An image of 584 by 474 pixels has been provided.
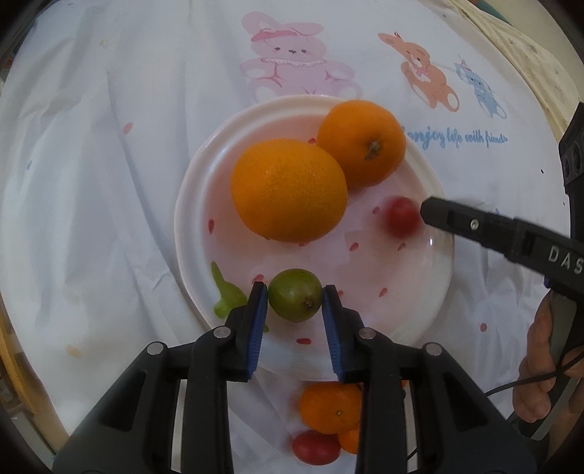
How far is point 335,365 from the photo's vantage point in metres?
0.070

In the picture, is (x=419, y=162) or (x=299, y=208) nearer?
(x=299, y=208)

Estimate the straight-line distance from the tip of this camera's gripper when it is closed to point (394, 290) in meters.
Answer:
0.080

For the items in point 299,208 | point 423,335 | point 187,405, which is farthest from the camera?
point 423,335

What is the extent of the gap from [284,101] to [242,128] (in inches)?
1.48

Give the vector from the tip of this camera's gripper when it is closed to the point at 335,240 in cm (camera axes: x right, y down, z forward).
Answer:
(3.0, -3.1, 2.6)

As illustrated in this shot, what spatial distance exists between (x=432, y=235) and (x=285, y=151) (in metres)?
0.133

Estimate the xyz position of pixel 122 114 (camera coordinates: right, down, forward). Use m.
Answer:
(-0.138, -0.097, 0.123)

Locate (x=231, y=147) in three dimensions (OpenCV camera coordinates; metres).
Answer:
(-0.040, -0.057, 0.135)

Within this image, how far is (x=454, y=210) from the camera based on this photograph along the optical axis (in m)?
0.105

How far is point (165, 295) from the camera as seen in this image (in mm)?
116

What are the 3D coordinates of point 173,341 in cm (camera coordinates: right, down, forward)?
(-7.3, 6.6, 11.2)

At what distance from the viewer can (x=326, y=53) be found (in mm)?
174

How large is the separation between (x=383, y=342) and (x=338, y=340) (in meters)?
0.017

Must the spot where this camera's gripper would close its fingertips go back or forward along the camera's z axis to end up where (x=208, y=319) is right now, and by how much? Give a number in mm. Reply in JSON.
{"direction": "back", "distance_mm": 22}

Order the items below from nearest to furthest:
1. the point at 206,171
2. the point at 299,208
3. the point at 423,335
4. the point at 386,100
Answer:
the point at 299,208 → the point at 206,171 → the point at 423,335 → the point at 386,100

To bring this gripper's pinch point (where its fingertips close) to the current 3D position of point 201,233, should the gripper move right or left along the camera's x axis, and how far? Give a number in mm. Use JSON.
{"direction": "left", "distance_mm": 53}

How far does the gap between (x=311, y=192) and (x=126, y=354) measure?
0.149 meters

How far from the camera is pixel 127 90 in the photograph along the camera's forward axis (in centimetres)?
12.4

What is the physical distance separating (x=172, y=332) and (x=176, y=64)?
8.45 inches

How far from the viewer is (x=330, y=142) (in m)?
0.126

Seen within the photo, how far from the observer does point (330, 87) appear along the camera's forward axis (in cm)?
17.0

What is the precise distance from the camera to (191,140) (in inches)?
5.40

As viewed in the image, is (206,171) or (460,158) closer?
(206,171)

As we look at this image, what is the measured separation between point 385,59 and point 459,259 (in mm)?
229

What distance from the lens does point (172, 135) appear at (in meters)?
0.134

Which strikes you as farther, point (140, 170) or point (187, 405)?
point (140, 170)
